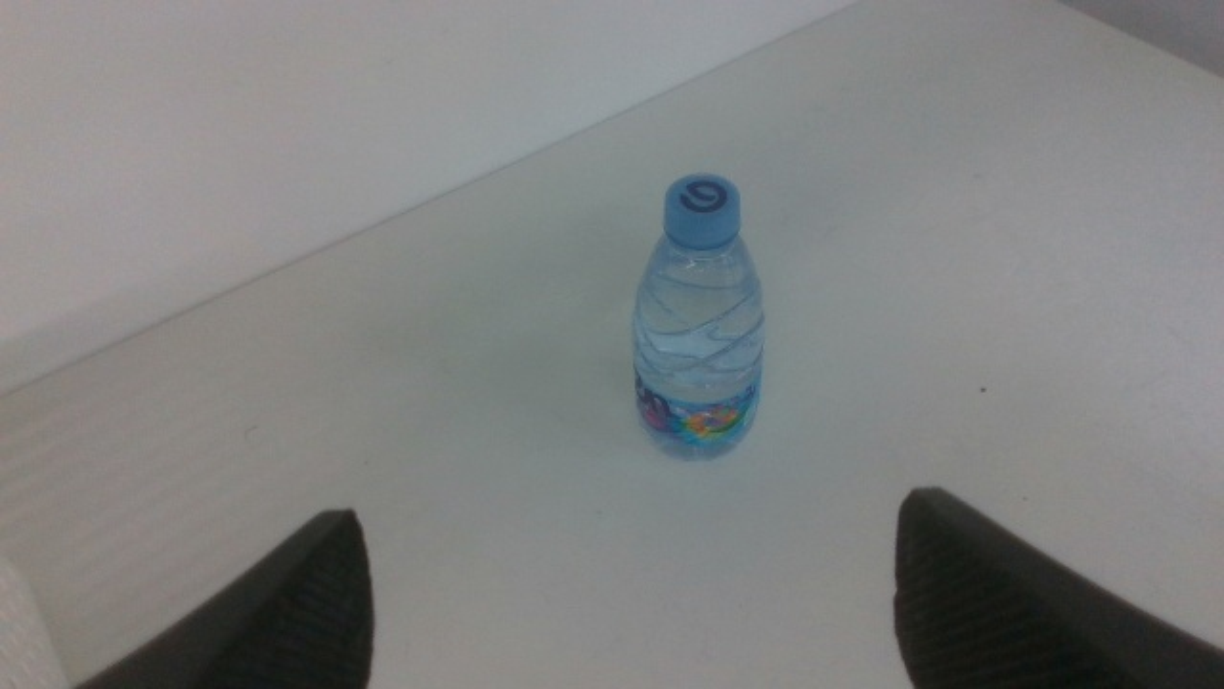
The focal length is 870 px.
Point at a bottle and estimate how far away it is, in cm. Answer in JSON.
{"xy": [699, 314], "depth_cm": 37.8}
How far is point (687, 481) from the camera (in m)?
0.457
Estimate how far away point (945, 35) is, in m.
0.714
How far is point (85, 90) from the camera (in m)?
0.452
